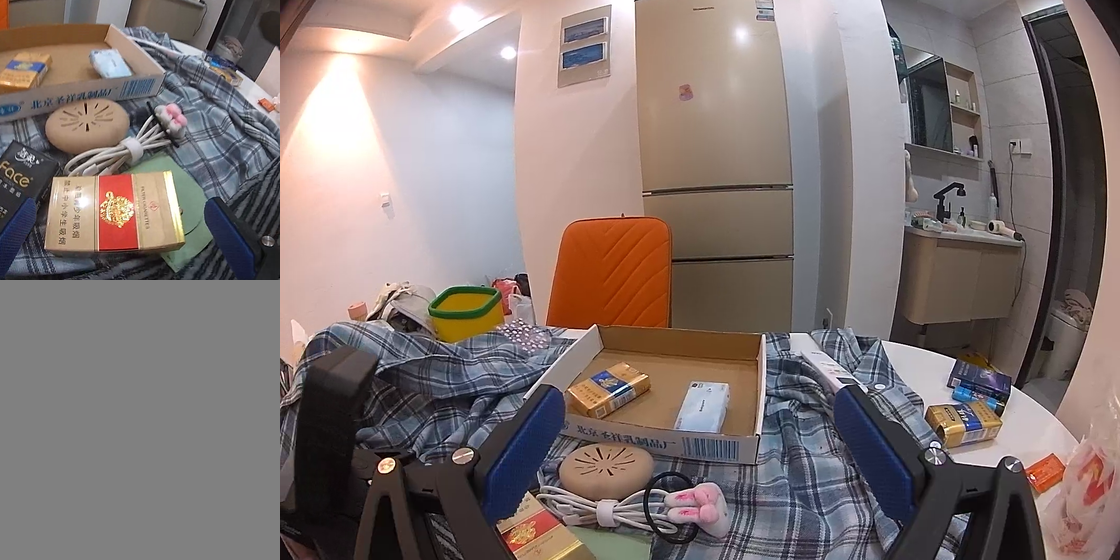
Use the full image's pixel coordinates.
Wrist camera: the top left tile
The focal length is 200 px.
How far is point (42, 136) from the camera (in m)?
0.184
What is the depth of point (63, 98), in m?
0.208
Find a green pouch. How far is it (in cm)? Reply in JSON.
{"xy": [185, 199], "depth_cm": 16.0}
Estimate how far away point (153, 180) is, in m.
0.140
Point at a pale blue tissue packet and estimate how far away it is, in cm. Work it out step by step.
Location: (111, 64)
Edges: (92, 64), (126, 62)
Size in the image = sqrt((126 - 92)^2 + (64 - 62)^2) = 34 px
Actual size: about 4.7 cm
Distance = focal length * actual size / size in the image = 200 * 4.7 / 34 = 27.6 cm
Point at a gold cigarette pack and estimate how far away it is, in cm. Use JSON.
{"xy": [22, 74], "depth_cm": 21.9}
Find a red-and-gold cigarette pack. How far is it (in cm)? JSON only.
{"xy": [115, 212], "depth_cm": 12.3}
